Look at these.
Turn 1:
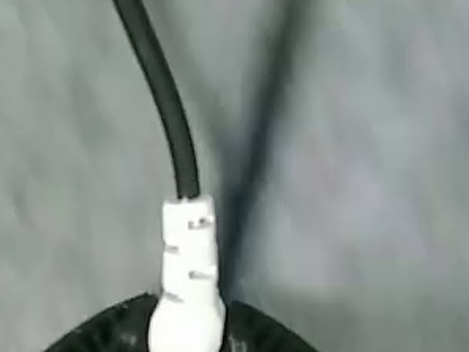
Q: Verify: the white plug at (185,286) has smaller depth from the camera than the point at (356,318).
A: yes
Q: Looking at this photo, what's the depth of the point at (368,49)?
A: 11.6 centimeters
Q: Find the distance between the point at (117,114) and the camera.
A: 11.7 centimeters
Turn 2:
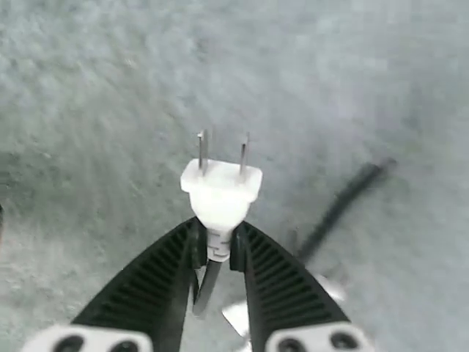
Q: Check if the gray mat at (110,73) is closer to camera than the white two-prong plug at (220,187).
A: no
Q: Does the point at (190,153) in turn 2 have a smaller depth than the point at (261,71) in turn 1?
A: no
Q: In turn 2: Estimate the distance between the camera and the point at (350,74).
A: 19.7 centimeters
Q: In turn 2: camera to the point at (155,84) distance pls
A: 18.9 centimeters
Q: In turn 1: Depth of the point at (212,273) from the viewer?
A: 11.3 centimeters
